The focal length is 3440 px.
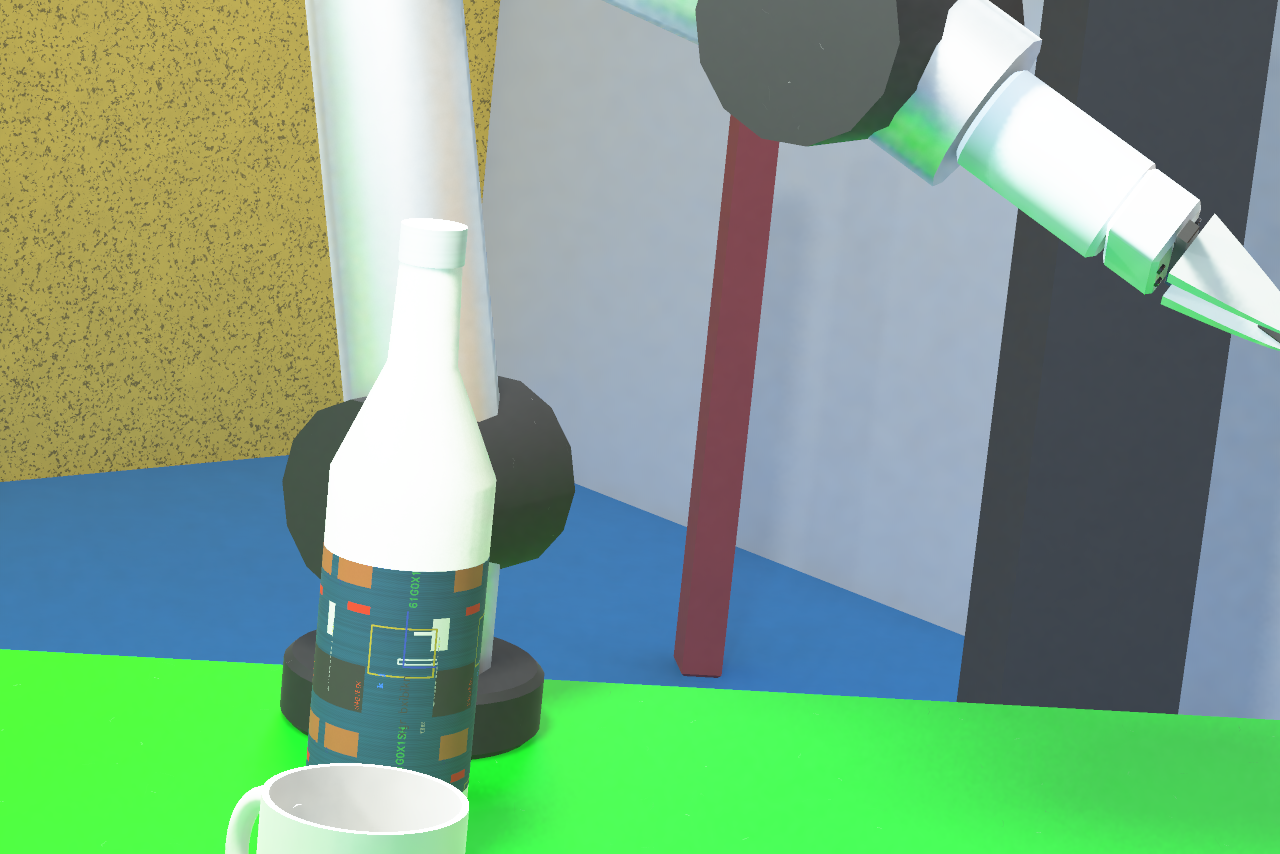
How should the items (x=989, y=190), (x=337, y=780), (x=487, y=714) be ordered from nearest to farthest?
(x=337, y=780), (x=487, y=714), (x=989, y=190)

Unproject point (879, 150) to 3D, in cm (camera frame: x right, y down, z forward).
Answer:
(31.6, -36.4, 452.7)

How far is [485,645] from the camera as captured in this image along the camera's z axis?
5.853 ft

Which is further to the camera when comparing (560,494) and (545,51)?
(545,51)

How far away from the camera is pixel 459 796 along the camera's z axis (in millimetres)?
1408

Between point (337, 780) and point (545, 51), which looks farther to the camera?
point (545, 51)

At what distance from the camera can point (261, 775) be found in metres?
1.70

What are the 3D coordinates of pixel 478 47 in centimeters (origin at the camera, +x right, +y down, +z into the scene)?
(-24.0, -56.4, 510.9)

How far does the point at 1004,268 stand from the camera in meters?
4.37

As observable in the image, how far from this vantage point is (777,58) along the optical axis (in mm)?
1495

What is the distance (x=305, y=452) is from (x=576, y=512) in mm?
3149

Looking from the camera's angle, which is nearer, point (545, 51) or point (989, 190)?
point (989, 190)

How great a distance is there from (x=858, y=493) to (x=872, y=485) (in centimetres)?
3.0

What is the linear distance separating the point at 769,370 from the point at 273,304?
2.494 feet

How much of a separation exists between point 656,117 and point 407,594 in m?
3.37

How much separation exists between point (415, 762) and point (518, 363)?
11.788ft

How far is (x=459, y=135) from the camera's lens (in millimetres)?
1741

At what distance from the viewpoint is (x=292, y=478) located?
69.21 inches

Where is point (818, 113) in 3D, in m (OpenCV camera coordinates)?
(0.077, -0.136, 1.487)

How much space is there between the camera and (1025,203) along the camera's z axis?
150.7 cm

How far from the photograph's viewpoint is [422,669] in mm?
1551

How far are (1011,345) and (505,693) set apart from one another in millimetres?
1926

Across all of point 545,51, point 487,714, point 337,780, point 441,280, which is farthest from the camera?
point 545,51
